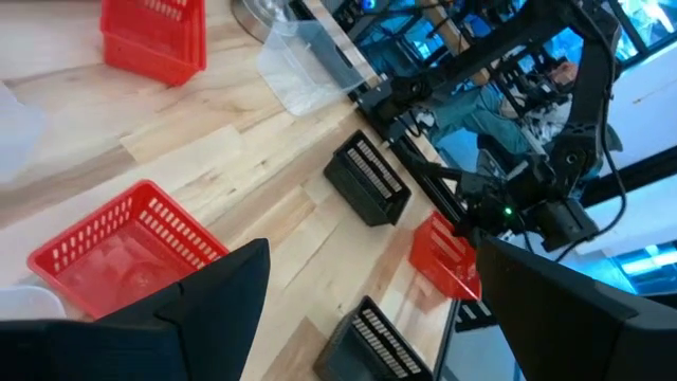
Q: Along the approach axis only, how far from the fingertips to the red basket at (x=138, y=245)?
Options: 981 mm | 583 mm | 346 mm | 205 mm
A: 205 mm
Q: Work out how far left or right the red basket at (x=138, y=245) is from the claw.
Options: right 215 mm | left 215 mm
A: left 215 mm
